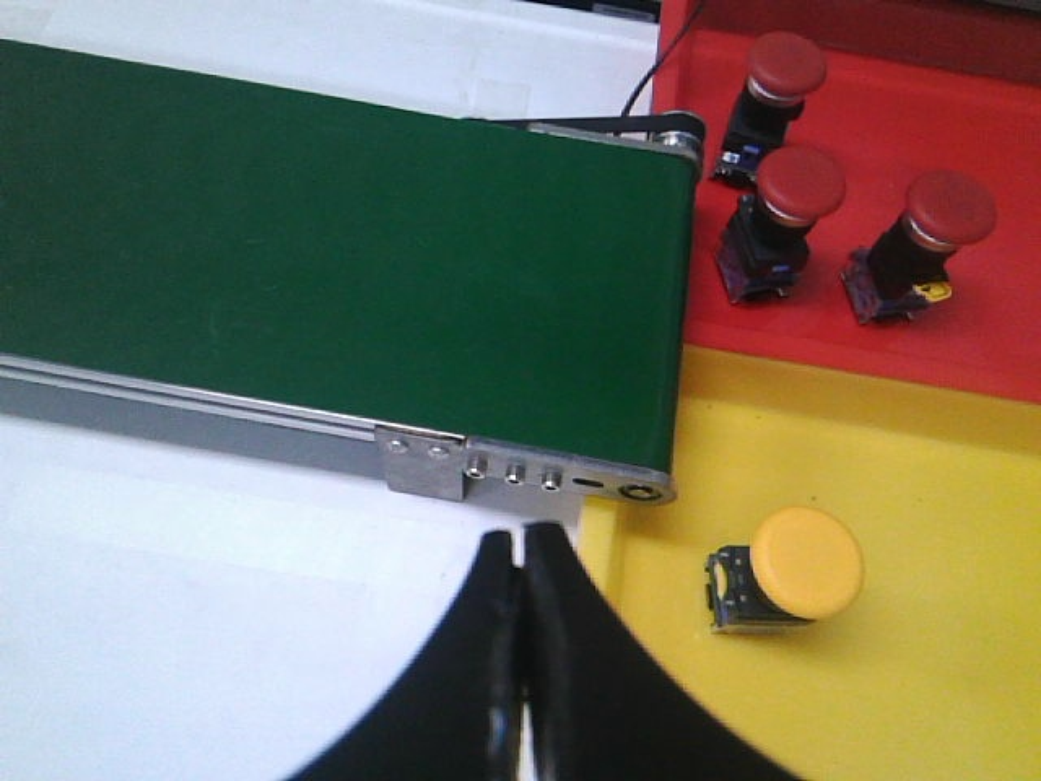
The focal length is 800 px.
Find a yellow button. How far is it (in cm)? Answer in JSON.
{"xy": [807, 562], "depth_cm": 27.0}
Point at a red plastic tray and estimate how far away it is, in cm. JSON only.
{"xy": [895, 121], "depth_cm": 46.4}
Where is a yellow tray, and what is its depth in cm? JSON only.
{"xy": [916, 684], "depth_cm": 32.8}
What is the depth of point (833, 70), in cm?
48.0
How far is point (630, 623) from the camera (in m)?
0.332
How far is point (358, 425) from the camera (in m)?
0.296
